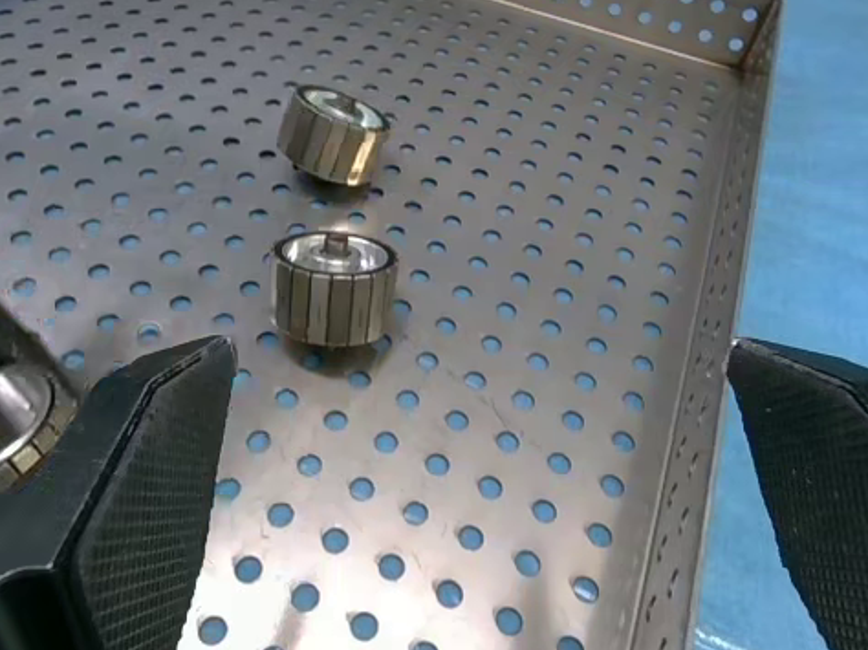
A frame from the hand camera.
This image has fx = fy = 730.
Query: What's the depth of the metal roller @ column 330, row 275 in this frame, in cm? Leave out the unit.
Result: 18.7
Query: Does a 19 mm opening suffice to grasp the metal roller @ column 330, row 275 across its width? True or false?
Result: false
